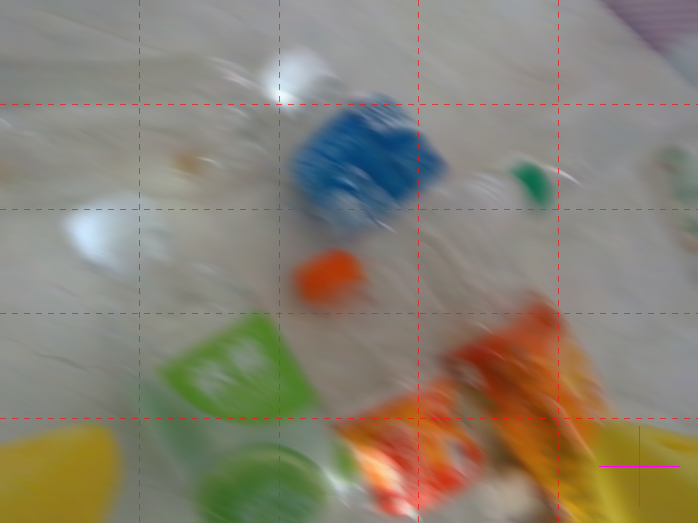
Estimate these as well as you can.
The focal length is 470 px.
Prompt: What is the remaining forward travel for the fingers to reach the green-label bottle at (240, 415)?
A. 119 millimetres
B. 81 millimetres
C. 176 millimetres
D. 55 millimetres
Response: D

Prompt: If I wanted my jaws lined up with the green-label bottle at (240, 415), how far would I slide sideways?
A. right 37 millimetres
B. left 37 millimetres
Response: B

